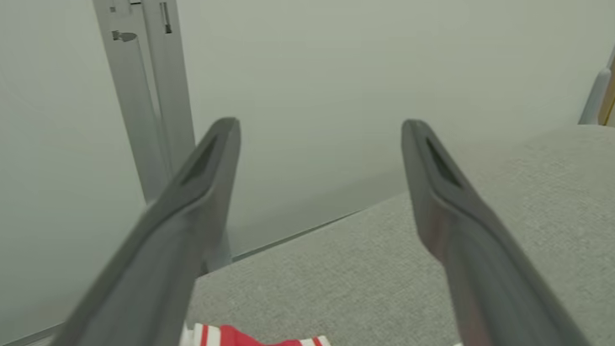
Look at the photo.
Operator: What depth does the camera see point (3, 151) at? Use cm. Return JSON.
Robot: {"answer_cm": 43.1}
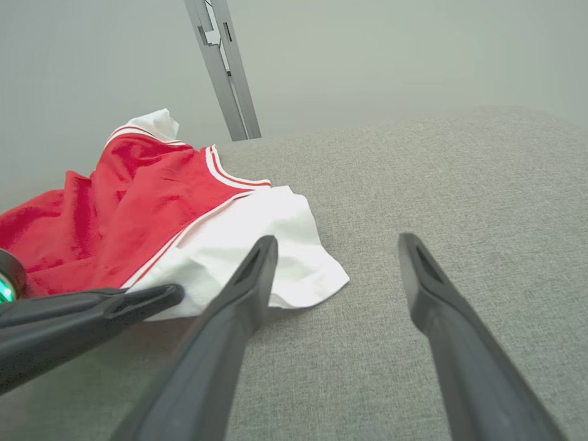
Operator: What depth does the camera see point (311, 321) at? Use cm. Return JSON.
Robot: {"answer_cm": 19.0}
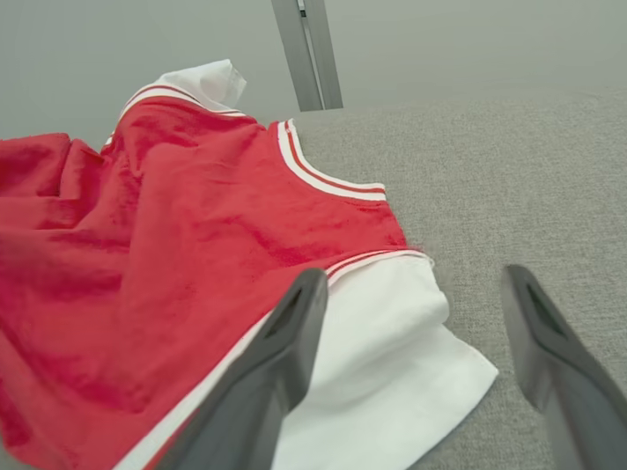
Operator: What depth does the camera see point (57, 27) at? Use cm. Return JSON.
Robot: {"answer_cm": 75.7}
